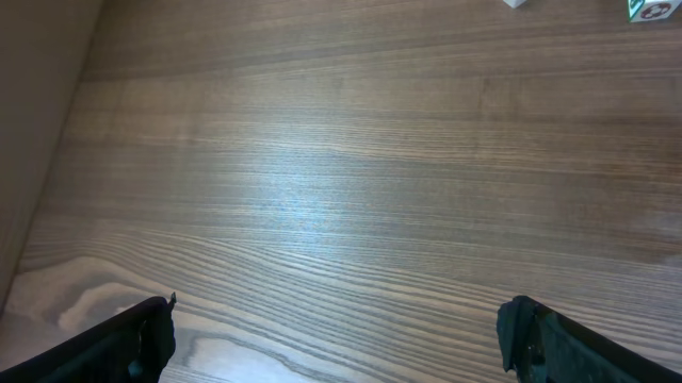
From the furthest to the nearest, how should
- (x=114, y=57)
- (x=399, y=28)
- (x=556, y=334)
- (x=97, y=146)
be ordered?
(x=114, y=57), (x=97, y=146), (x=399, y=28), (x=556, y=334)

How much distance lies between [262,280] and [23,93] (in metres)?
0.461

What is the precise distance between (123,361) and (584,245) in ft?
1.203

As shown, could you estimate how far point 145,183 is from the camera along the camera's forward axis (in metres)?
0.477

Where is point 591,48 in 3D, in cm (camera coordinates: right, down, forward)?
(26.0, -15.0, 35.6)

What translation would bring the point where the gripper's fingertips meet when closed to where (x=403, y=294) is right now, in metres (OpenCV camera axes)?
(0.063, 0.070, 0.258)

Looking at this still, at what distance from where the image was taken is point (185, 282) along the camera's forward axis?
425mm

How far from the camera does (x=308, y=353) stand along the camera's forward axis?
366mm

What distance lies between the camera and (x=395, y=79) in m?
0.409

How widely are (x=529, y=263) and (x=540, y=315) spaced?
11.11 inches

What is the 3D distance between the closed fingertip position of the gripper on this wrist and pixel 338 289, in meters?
0.286

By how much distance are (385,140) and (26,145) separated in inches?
20.94

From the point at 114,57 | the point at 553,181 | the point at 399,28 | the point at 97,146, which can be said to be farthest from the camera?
the point at 114,57

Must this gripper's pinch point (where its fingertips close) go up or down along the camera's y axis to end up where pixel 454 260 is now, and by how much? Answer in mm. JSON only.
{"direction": "down", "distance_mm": 34}

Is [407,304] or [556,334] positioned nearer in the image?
[556,334]

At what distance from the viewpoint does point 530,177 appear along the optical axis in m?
0.345

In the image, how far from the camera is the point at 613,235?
1.033ft

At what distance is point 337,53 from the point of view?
439 millimetres

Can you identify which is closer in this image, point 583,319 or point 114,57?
point 583,319

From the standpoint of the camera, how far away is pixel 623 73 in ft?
1.123

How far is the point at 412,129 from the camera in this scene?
1.277 feet

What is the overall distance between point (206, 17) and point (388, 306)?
486mm

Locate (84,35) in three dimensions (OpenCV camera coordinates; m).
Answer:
(-0.432, -0.263, 0.573)

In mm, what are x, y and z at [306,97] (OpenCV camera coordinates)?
(-46, -120, 437)

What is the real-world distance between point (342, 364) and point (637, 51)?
0.435 metres

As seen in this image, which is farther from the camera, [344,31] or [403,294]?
[344,31]

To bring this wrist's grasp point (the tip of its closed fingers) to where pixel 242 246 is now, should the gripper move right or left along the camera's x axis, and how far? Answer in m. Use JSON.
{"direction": "left", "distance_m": 0.119}
